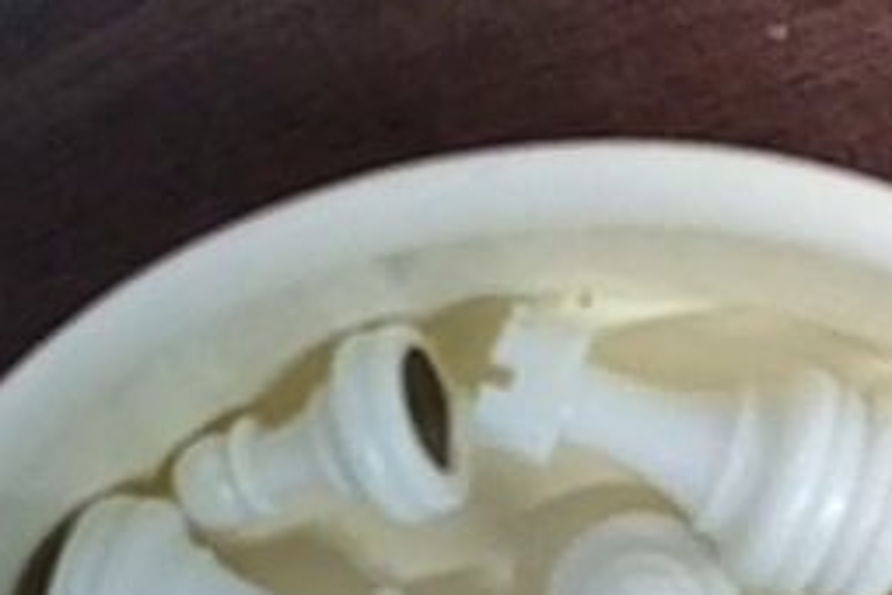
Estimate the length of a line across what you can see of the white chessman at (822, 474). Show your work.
True span ≈ 1.6 cm
Endpoints: (800, 592), (841, 379)
Apparent span = √((841 − 800)² + (592 − 379)²) = 217 px
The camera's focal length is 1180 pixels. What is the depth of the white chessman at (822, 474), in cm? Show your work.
Depth = focal length × true span ÷ apparent span = 1180 × 1.6 ÷ 217 = 8.7 cm
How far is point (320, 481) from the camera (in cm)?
8.9
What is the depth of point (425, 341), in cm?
8.5
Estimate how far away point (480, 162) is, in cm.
7.1
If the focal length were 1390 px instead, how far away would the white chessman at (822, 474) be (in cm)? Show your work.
Depth = focal length × true span ÷ apparent span = 1390 × 1.6 ÷ 217 = 10.2 cm
